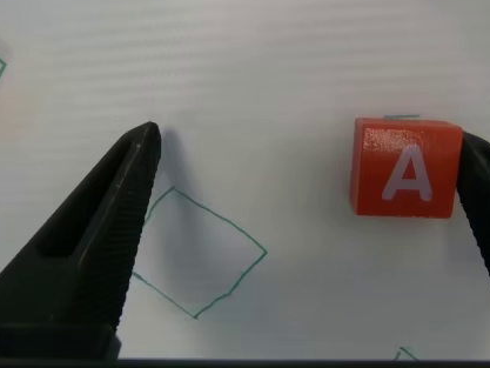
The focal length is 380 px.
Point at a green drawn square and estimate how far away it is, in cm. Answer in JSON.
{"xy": [173, 191], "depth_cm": 13.6}
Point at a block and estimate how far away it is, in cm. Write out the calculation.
Pixel: (408, 149)
Endpoints: (403, 216), (409, 119)
Size in pixels = sqrt((409 - 403)^2 + (216 - 119)^2) = 97 px
Physical size: about 3.0 cm
Depth = focal length * physical size / size in pixels = 380 * 3.0 / 97 = 11.8 cm
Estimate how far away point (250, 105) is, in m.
0.129
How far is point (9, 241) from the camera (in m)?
0.142
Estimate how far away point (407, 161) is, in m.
0.113
